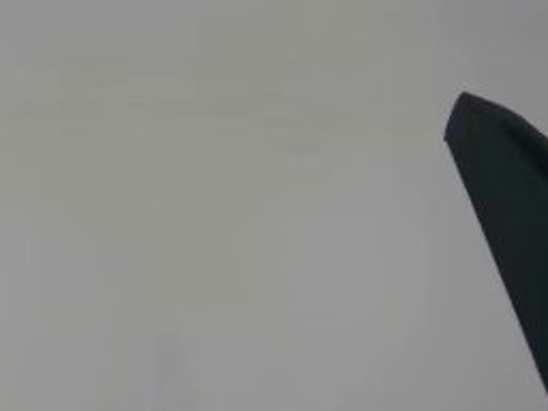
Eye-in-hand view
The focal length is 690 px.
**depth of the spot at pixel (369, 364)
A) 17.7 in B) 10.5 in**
B) 10.5 in

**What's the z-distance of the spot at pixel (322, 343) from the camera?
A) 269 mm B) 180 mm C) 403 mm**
A) 269 mm

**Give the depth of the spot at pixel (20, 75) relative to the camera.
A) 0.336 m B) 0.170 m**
A) 0.336 m

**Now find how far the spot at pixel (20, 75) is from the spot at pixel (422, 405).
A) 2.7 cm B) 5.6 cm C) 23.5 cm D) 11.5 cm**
C) 23.5 cm

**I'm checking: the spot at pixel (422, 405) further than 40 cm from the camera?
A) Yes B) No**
B) No

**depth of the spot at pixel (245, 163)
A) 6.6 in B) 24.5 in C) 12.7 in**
C) 12.7 in

